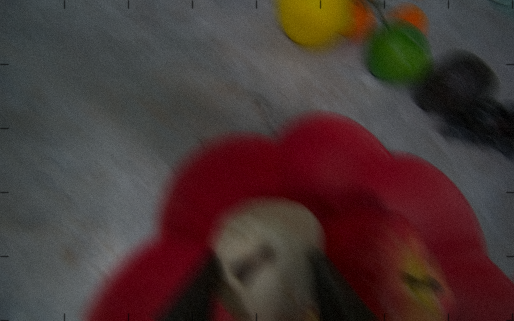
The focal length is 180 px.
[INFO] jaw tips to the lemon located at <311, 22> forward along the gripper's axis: 162 mm.
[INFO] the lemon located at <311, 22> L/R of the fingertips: Right.
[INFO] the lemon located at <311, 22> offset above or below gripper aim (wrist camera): 121 mm up.
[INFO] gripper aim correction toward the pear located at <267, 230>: 2 mm to the right / 27 mm up.
